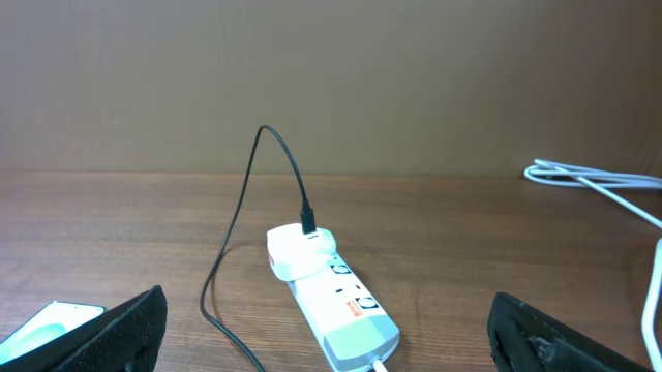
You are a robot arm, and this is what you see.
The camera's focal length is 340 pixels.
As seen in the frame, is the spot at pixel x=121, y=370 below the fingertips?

yes

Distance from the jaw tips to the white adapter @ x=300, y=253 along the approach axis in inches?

8.0 inches

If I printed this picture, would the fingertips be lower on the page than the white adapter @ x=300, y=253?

yes

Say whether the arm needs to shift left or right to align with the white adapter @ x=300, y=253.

left

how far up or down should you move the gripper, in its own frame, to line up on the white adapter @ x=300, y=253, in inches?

down by 5.1 inches

